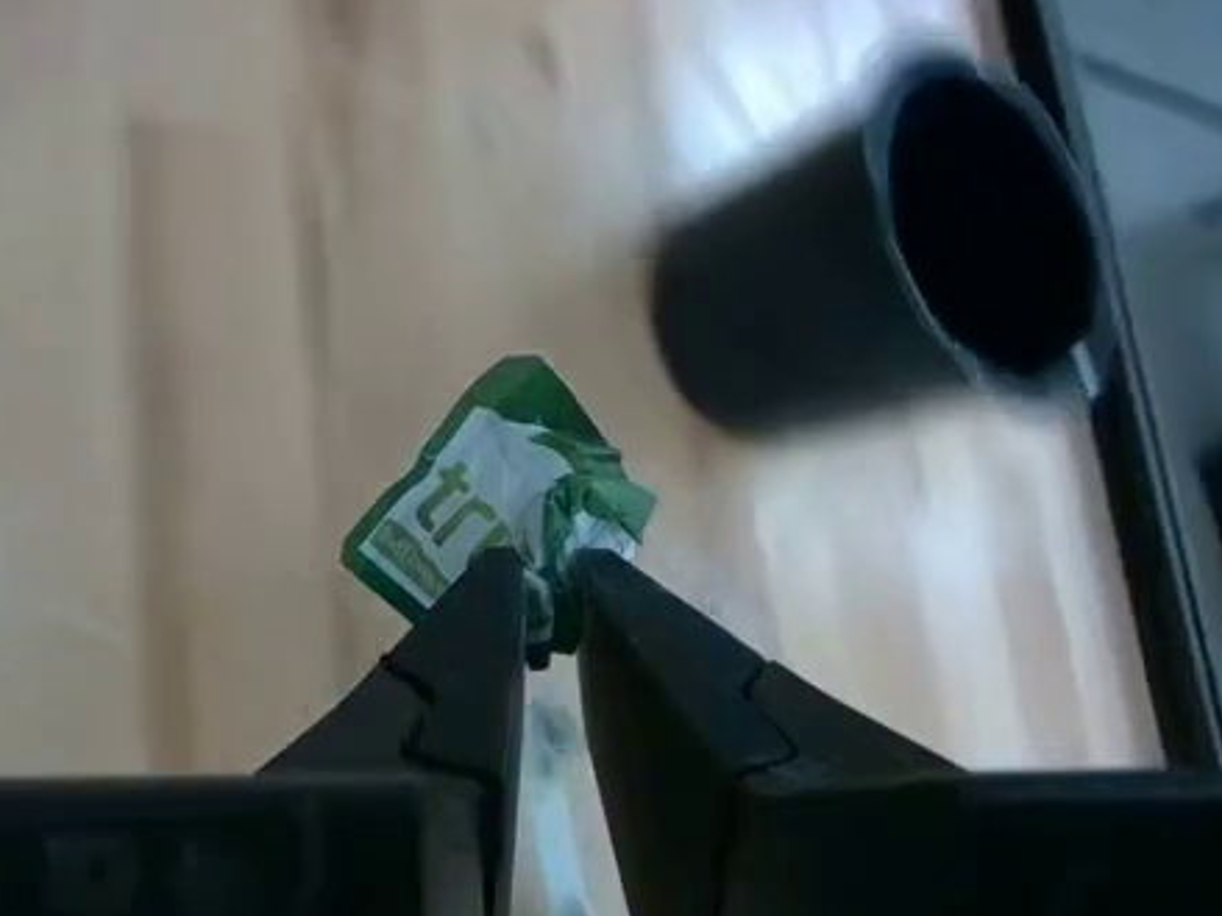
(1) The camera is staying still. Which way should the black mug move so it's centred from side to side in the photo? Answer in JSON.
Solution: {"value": "left"}
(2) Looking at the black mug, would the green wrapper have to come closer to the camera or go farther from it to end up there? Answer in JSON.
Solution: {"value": "farther"}
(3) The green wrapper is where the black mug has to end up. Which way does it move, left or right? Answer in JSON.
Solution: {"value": "left"}
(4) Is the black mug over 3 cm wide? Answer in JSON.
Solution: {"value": true}
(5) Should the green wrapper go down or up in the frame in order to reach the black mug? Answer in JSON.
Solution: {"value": "up"}
